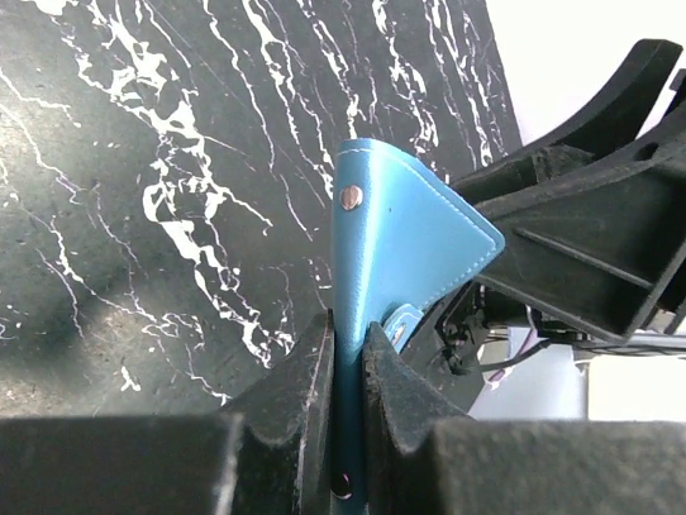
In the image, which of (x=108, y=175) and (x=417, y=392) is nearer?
(x=417, y=392)

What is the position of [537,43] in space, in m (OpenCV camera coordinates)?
(0.255, -0.281, 0.646)

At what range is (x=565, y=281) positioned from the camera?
0.180 meters

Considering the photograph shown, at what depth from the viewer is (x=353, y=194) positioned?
4.97 inches

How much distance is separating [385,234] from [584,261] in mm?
84

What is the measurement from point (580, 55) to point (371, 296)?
0.641 metres

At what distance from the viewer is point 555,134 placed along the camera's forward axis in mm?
208

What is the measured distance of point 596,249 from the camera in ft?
0.567

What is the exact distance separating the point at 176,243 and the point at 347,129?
18.3cm

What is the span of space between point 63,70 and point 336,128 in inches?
7.88

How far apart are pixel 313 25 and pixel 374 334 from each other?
327 millimetres

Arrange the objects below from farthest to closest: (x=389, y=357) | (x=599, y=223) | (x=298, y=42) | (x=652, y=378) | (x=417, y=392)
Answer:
(x=652, y=378) → (x=298, y=42) → (x=599, y=223) → (x=389, y=357) → (x=417, y=392)

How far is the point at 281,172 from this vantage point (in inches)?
13.84

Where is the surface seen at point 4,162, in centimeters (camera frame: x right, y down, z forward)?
(-15.3, -4.3, 22.7)

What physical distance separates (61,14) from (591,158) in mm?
260

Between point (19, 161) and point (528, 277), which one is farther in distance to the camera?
point (19, 161)

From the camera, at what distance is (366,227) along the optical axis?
0.125 m

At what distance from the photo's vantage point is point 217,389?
0.303 metres

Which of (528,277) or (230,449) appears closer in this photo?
(230,449)

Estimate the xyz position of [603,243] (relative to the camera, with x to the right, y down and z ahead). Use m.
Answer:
(0.092, -0.005, 0.172)

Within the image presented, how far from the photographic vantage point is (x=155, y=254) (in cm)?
27.8

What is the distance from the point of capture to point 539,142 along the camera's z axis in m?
0.209

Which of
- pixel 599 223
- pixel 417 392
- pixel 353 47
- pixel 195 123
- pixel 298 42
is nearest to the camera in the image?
pixel 417 392
